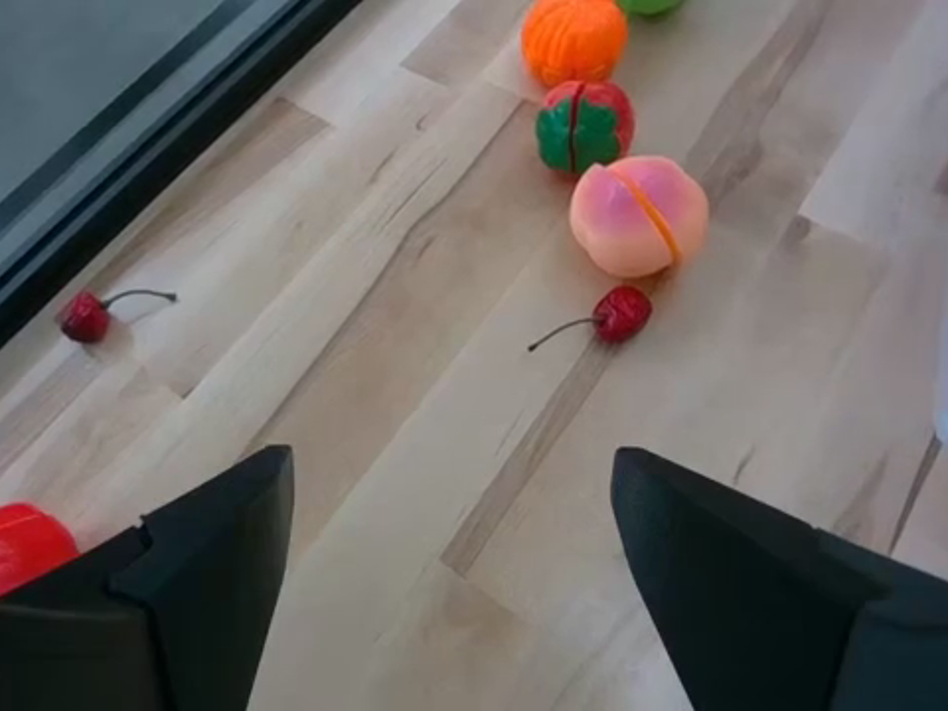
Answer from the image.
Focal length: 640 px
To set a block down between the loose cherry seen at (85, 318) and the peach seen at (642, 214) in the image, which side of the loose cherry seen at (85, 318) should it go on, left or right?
right

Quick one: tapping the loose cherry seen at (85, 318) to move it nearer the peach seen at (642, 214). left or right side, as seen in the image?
left

